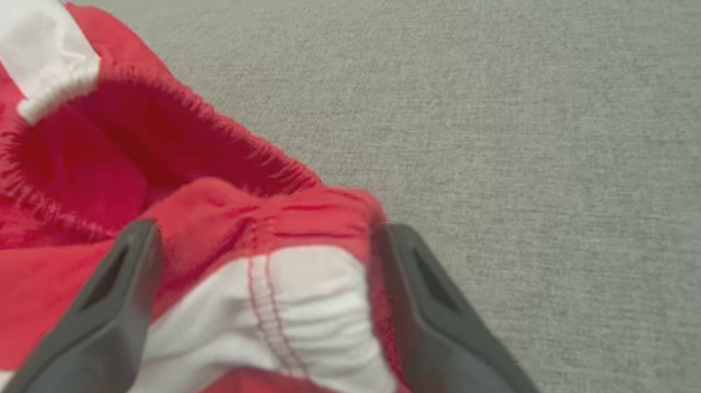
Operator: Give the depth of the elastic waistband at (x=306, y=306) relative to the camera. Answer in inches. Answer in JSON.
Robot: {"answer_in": 3.5}
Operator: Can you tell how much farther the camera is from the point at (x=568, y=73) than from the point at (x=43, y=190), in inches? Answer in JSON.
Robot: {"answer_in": 2.9}
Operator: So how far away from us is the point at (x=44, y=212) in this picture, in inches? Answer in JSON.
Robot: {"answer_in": 5.7}
